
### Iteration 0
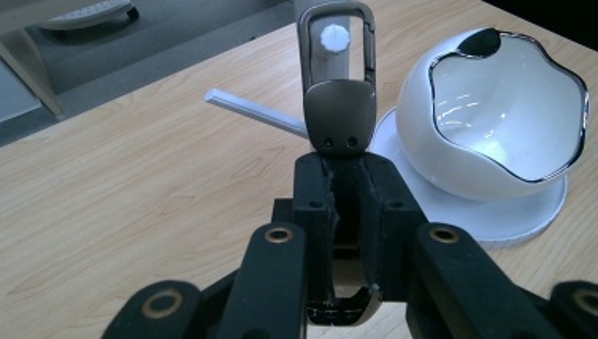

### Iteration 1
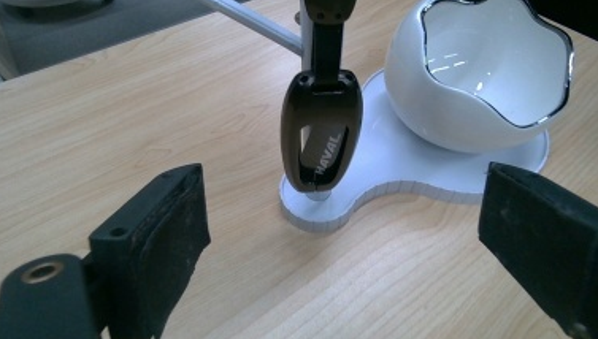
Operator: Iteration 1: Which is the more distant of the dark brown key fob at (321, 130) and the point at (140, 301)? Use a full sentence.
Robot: Checking the dark brown key fob at (321, 130) against the point at (140, 301), the farther from the camera turns out to be the dark brown key fob at (321, 130).
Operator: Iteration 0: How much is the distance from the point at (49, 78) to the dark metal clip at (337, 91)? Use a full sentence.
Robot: The segment joining the point at (49, 78) and the dark metal clip at (337, 91) has a length of 174.2 centimeters.
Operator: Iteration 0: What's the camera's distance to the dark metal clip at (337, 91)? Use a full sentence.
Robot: The dark metal clip at (337, 91) lies at roughly 11.0 centimeters from the camera.
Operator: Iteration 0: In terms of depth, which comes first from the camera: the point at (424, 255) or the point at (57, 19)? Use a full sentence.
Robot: For the point at (424, 255) versus the point at (57, 19), closer to the camera is the point at (424, 255).
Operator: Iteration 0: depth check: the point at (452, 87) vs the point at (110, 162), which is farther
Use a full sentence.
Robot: Between the point at (452, 87) and the point at (110, 162), the one lying at greater depth is the point at (110, 162).
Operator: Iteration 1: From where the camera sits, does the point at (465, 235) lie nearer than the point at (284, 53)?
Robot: yes
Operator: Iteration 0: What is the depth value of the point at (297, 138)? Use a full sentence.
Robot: From the lens, the point at (297, 138) is about 35.2 centimeters away.
